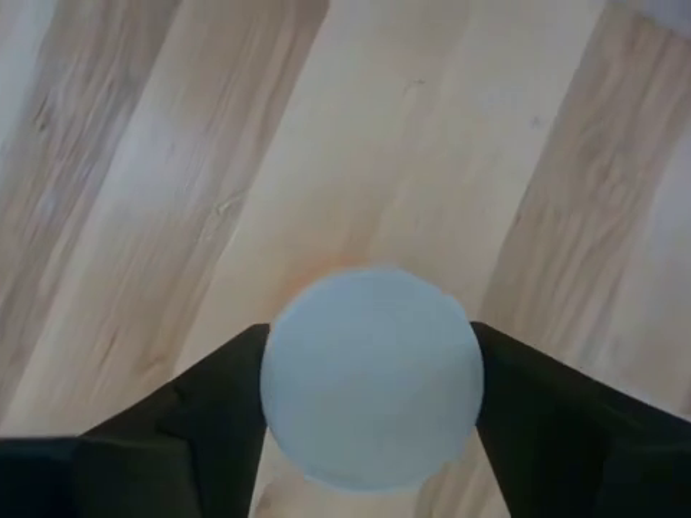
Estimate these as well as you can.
- Which sits closer to the camera, the white cap at (370, 377) or the surface at (121, 353), in this frame?
- the white cap at (370, 377)
- What's the camera's distance to the surface at (398, 148)?
- about 15.8 centimeters
- Compute the depth of the surface at (577, 279) in camera coordinates.
- about 17.0 centimeters
- For this image, is the camera closer to the surface at (88, 282) or not, when compared with the surface at (514, 445)? Write 1 for yes and 0 for no.
- 0
